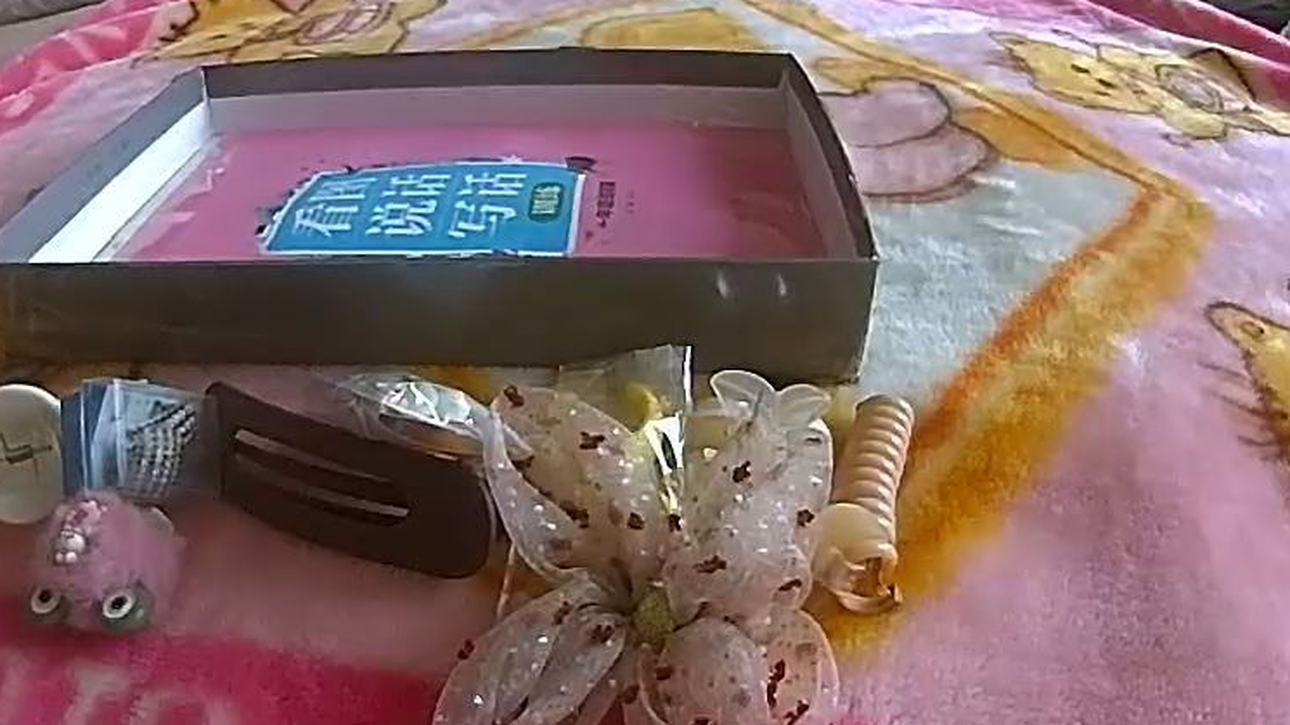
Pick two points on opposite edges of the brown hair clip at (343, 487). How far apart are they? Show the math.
Actual span ~ 3.3 cm
Opposite edges: (325, 548), (361, 432)
Span in pixels = sqrt((361 - 325)**2 + (548 - 432)**2) = 121 px
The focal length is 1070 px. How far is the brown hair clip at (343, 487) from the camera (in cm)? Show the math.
Distance = focal length * actual span / span in pixels = 1070 * 3.3 / 121 = 29.2 cm
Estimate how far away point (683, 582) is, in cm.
23.0
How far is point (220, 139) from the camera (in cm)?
51.7
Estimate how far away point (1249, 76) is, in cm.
56.5
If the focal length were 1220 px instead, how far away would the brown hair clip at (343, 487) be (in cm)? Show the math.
Distance = focal length * actual span / span in pixels = 1220 * 3.3 / 121 = 33.3 cm
